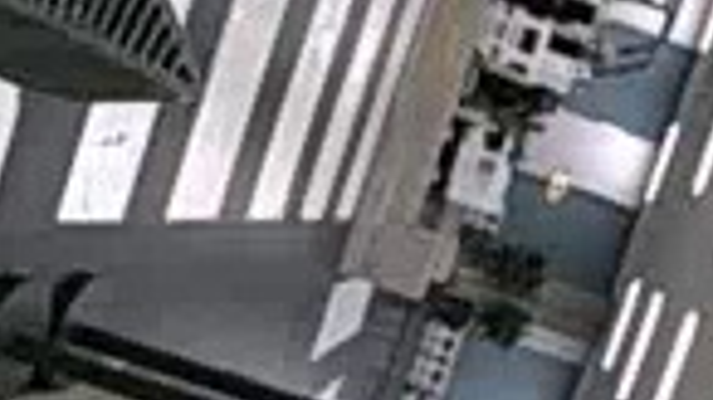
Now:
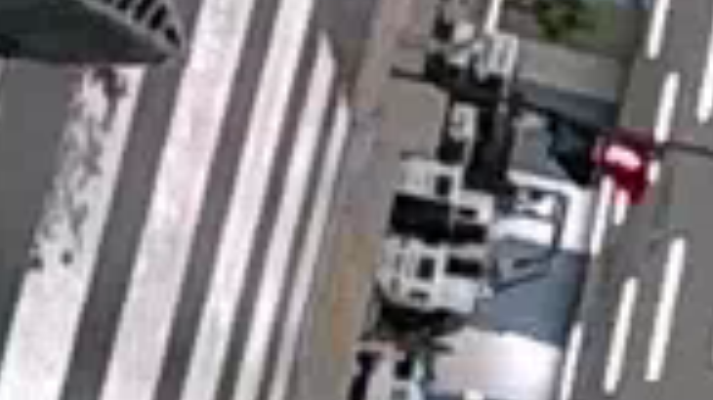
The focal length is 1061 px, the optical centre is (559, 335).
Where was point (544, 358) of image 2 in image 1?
[636, 152]
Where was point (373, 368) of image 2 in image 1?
[464, 135]
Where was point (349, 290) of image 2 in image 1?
[449, 51]
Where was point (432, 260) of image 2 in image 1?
[535, 33]
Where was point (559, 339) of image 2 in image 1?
[653, 134]
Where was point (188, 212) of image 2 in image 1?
out of view
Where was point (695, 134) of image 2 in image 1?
out of view
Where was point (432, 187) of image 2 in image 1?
out of view
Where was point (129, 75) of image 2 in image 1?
out of view
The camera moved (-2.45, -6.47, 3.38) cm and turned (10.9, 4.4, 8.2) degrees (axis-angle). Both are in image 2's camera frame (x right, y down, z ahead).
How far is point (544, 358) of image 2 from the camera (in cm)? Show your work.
In image 1: (636, 152)
Lens distortion: small
Without the rotation = (636, 152) rotated by (-10.9, -4.4, -8.2) degrees = (542, 352)
Disparity in y = 352 - 358 = -6 px, too small to triangulate
Depth ≈ 1128.0 cm
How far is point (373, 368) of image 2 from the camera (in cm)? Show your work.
In image 1: (464, 135)
Lens distortion: small
Without the rotation = (464, 135) rotated by (-10.9, -4.4, -8.2) degrees = (370, 359)
Disparity in y = 359 - 368 = -9 px, too small to triangulate
Depth ≈ 823.0 cm
